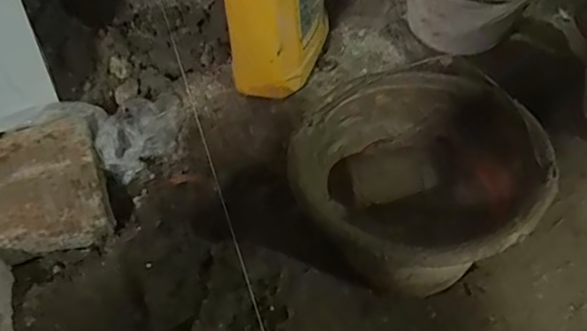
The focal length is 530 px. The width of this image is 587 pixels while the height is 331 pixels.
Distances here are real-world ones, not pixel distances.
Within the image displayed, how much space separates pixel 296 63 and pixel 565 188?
0.405 meters

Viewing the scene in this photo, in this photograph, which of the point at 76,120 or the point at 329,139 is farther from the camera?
the point at 76,120

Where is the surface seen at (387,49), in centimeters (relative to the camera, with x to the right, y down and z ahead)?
(15.5, -19.2, 88.4)

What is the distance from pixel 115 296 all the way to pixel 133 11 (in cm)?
61.9

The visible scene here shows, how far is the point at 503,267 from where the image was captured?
0.633 m

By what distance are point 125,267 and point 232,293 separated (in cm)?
14.6

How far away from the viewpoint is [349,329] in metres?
0.593

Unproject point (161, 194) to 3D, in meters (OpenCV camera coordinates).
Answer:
(-0.176, 0.038, 0.701)

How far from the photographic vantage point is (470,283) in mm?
619

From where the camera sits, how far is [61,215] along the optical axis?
0.693 m

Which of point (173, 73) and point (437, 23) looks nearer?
point (437, 23)

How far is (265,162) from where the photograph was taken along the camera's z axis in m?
0.753

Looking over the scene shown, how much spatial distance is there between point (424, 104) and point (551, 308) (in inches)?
10.59

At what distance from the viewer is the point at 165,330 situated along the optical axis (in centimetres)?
58.2

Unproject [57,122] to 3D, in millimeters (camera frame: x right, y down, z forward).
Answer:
(-359, -65, 796)

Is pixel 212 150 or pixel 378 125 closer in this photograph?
pixel 378 125

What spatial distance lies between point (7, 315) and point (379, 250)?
432 millimetres

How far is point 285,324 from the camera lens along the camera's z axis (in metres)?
0.590

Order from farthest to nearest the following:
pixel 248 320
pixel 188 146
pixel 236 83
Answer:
pixel 236 83
pixel 188 146
pixel 248 320

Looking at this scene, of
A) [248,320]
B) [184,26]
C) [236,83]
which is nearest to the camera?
[248,320]

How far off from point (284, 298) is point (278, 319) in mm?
27

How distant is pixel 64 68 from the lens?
961mm

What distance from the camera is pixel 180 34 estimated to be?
1.016 meters
